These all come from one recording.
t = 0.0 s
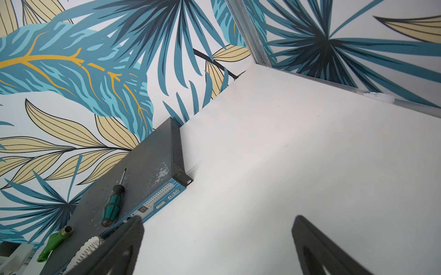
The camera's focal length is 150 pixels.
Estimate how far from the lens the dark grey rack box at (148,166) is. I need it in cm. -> ~39.9 centimetres.
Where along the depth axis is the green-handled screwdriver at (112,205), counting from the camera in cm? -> ~33.1 centimetres.
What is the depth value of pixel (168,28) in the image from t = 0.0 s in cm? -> ~45.2 centimetres.
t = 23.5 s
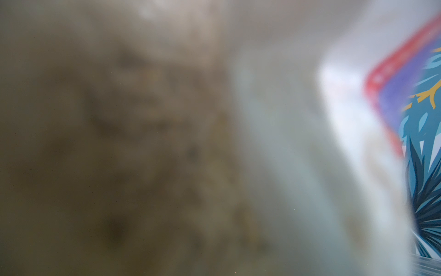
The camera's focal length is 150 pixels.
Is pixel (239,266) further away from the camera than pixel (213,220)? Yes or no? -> No.
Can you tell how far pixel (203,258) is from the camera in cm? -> ~6.9 centimetres.
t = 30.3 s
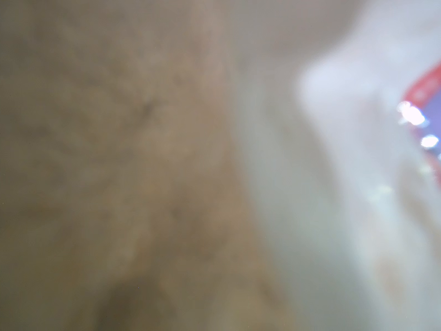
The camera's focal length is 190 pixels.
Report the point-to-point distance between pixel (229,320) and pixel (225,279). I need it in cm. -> ~3.6 centimetres.
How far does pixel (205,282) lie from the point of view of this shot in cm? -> ~9.4 centimetres.
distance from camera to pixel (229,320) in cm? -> ~6.5 centimetres.
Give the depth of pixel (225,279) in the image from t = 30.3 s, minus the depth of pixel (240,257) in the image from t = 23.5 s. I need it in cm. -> 2.8 centimetres.
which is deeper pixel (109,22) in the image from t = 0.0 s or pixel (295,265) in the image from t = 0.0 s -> Pixel (109,22) in the image from t = 0.0 s.
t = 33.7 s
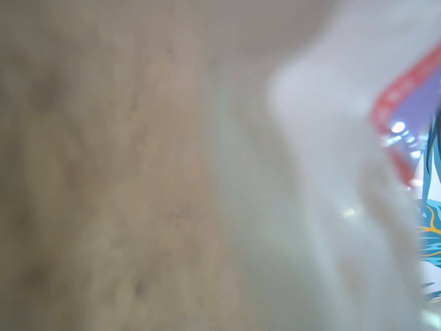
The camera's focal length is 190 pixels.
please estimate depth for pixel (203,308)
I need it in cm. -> ~8.1 centimetres.
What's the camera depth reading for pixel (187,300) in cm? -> ~6.7 centimetres.
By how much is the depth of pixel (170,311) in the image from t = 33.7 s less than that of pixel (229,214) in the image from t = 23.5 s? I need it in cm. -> 2.4 centimetres.
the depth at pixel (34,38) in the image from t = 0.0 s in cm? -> ~39.1 centimetres.
